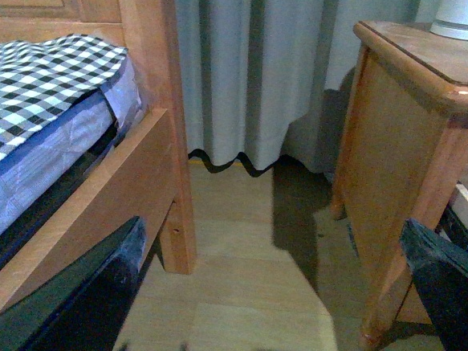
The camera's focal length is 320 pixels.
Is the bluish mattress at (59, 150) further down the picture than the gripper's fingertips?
Nope
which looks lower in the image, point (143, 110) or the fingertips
The fingertips
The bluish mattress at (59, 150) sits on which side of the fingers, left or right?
Left
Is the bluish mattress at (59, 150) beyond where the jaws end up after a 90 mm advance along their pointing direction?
Yep
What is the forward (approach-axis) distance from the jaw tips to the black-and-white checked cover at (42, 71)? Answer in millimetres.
257 mm
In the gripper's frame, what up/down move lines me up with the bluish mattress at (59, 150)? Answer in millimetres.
Down by 66 mm
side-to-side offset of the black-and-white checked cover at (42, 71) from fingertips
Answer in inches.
Left by 8.5 in
